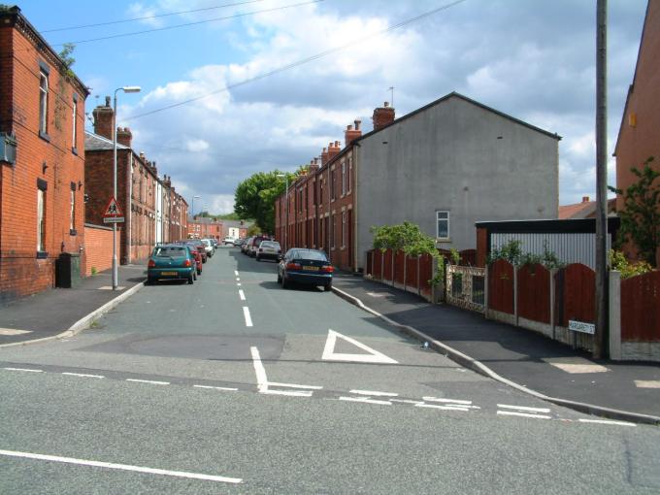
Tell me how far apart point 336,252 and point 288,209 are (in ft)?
89.7

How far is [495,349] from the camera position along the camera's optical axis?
1125cm

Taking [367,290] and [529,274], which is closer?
[529,274]

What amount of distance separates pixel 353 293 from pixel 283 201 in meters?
51.1

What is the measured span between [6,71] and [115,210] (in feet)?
18.8

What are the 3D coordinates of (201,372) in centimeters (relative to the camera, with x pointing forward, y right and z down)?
(902, -184, 179)

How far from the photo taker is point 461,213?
3309 centimetres

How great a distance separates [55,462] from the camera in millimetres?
4918

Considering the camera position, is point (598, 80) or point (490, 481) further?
point (598, 80)

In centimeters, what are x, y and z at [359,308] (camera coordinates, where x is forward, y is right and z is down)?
(1869, 88, 180)

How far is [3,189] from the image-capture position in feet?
49.4

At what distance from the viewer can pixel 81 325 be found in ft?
43.3

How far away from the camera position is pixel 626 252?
21172mm

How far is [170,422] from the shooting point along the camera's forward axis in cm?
620

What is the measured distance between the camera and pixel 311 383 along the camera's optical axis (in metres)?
8.46

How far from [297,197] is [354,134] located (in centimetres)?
2094

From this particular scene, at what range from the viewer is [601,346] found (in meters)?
10.4

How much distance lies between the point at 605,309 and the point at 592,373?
58.3 inches

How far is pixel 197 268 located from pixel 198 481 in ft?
85.2

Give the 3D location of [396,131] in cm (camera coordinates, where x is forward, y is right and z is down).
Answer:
(3300, 348, -607)

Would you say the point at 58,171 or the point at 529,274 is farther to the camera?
the point at 58,171

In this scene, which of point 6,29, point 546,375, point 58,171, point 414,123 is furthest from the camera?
point 414,123

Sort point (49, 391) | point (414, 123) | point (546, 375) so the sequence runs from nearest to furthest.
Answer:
point (49, 391)
point (546, 375)
point (414, 123)
